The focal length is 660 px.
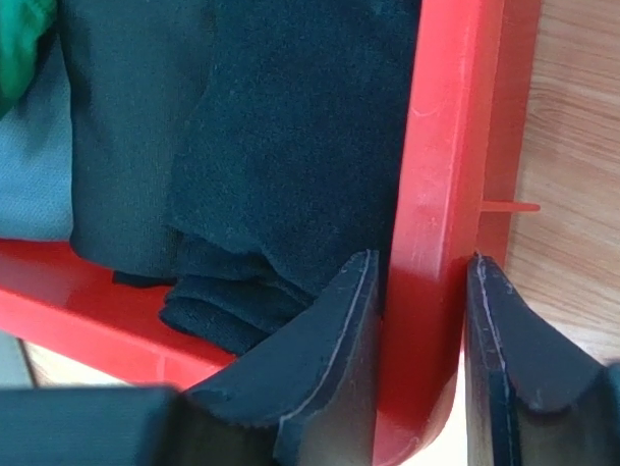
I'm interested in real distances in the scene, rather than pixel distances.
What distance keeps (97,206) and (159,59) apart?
0.054m

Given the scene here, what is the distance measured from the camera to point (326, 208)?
0.179m

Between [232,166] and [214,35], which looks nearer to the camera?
[232,166]

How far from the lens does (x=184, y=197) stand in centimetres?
19.5

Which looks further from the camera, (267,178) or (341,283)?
(267,178)

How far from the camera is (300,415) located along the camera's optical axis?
67mm

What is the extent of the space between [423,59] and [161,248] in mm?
121

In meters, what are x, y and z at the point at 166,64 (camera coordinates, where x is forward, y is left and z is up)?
(0.223, 0.046, 0.056)

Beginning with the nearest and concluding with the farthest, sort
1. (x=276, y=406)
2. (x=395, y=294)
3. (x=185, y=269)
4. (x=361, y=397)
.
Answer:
(x=276, y=406) < (x=361, y=397) < (x=395, y=294) < (x=185, y=269)

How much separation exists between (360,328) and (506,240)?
0.092 metres

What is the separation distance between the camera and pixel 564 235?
7.29 inches

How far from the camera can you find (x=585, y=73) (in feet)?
0.590

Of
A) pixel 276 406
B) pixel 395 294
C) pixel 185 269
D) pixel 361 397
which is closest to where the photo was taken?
pixel 276 406

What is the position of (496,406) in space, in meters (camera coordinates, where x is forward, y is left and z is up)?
(0.078, -0.023, -0.021)

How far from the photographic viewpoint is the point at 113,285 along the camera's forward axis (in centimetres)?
22.5

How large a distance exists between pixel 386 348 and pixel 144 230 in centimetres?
11.6

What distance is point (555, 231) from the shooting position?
0.613ft

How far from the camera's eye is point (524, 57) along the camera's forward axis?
0.185 meters

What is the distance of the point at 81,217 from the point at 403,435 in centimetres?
15.4

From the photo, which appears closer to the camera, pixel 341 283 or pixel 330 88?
pixel 341 283

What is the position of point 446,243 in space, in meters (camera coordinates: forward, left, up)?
(0.126, -0.027, -0.002)

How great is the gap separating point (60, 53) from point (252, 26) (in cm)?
9.8

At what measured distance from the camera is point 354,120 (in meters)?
0.180
